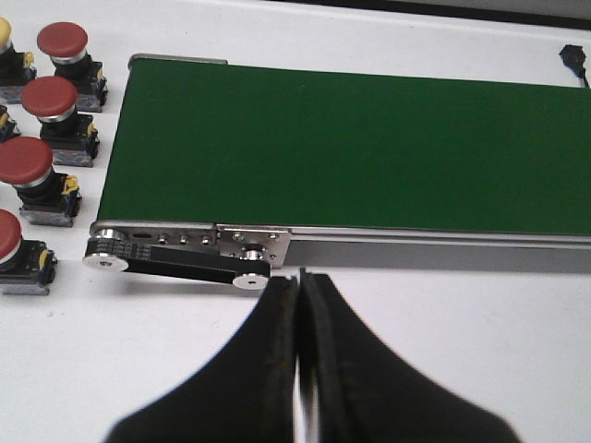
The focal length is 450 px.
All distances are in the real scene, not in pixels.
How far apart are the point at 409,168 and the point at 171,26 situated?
31.2 cm

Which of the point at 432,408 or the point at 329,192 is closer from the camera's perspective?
the point at 432,408

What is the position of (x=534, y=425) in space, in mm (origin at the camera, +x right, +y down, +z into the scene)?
(170, 161, 326)

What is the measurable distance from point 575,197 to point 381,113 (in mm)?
159

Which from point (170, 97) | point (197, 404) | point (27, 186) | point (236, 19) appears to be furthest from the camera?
point (236, 19)

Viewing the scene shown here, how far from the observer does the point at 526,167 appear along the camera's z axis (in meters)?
0.355

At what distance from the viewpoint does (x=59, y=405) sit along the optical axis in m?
0.301

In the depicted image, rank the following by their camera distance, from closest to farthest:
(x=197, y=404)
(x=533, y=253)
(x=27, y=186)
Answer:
(x=197, y=404), (x=27, y=186), (x=533, y=253)

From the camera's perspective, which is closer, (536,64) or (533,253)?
(533,253)

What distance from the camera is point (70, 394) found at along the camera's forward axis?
0.305m

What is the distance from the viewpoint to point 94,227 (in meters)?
0.293

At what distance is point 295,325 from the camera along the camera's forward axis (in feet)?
0.339

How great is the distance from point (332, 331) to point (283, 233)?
0.730 ft

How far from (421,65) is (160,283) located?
14.10 inches

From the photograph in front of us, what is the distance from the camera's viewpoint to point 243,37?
0.495m

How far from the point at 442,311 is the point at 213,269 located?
0.185m

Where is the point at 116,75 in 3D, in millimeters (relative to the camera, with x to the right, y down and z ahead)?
(-176, -123, 447)

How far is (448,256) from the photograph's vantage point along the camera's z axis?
38.3cm

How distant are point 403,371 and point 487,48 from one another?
1.773ft

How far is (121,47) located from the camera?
1.531ft

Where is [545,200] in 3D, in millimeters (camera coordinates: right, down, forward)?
(186, 0, 341)

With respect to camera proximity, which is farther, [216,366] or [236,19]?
[236,19]

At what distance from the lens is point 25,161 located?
0.304 metres
